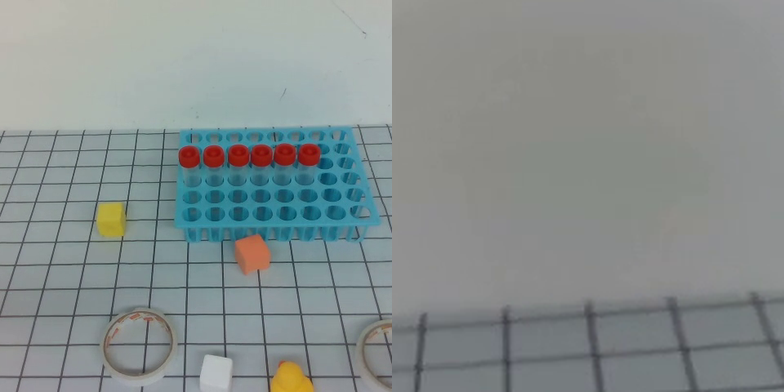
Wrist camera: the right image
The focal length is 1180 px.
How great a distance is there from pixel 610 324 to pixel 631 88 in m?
0.143

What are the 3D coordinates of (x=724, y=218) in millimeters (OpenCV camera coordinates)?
(79, 13, 686)

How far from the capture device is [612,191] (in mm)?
674

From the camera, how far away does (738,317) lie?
27.27 inches

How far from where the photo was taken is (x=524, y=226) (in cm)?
68.2

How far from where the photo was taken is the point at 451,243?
2.247 feet

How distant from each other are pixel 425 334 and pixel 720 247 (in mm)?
181

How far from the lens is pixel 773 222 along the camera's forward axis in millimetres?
689

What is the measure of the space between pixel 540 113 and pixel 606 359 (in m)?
0.142

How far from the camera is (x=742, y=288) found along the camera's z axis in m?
0.710

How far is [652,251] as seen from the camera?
0.694 metres

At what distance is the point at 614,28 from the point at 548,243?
0.137 m

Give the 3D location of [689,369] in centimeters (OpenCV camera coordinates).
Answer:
(5.5, 9.5, 64.5)

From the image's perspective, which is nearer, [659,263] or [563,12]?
[563,12]

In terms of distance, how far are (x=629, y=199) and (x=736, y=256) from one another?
7.5 cm

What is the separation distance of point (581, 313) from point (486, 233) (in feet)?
0.250

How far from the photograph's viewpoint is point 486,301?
0.704m

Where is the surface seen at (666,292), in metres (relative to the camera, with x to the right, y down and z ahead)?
(0.047, 0.058, 0.708)

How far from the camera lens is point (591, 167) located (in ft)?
2.184
